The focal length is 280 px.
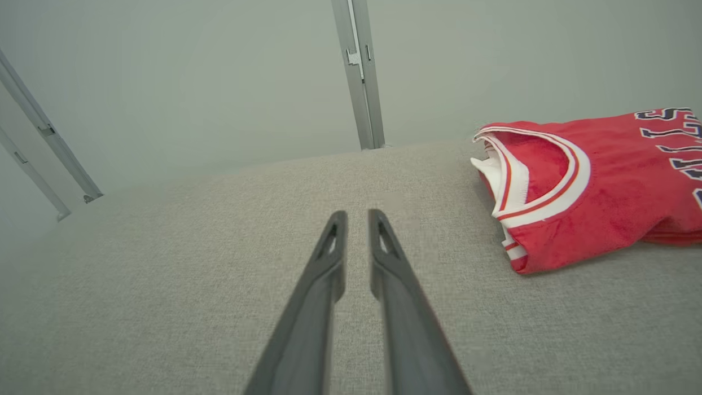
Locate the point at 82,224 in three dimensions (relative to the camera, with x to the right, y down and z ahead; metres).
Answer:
(-0.447, 0.046, 0.441)

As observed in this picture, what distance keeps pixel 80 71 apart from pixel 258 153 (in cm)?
47.6

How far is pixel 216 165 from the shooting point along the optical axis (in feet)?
2.587

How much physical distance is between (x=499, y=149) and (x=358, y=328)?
219 millimetres

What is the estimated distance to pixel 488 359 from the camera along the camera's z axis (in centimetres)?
17.3

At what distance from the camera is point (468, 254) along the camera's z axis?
0.770 feet

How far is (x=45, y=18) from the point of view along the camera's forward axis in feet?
1.870

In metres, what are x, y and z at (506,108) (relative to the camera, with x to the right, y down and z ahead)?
(0.368, -0.210, 0.653)

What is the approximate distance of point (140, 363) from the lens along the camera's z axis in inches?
8.39

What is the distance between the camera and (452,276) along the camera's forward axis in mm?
220

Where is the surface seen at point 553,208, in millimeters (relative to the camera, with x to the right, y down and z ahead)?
(162, 9, 220)

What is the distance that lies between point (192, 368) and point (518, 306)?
0.789 ft

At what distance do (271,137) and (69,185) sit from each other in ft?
2.229

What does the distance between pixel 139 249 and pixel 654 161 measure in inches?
21.43

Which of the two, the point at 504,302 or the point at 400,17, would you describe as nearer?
the point at 504,302

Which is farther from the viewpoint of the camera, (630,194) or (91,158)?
(91,158)

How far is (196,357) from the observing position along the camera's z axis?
0.679 feet

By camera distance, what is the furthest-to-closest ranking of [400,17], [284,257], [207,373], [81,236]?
[400,17] → [81,236] → [284,257] → [207,373]

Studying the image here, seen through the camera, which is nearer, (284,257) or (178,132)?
(284,257)

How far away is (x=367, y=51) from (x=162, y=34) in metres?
0.460

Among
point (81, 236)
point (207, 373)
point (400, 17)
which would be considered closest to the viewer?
point (207, 373)

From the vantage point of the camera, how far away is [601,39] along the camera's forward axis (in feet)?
1.784

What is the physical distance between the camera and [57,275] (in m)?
0.332
